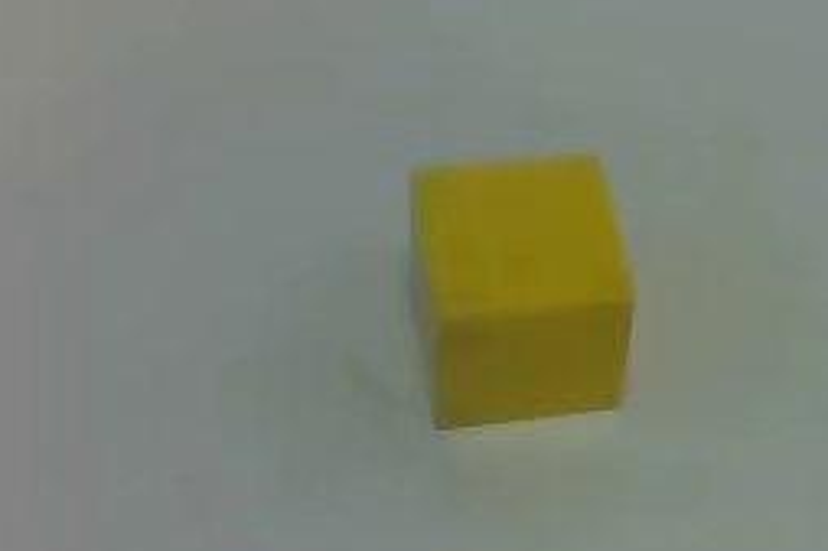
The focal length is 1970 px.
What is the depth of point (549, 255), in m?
0.383
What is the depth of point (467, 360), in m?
0.385
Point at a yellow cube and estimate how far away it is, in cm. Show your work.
Pixel: (519, 252)
Opposite edges: (512, 163), (537, 416)
Span in the image = sqrt((537 - 512)^2 + (416 - 163)^2) = 254 px
Actual span: about 5.1 cm
Depth = focal length * actual span / span in the image = 1970 * 5.1 / 254 = 39.6 cm
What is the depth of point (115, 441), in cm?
39.4
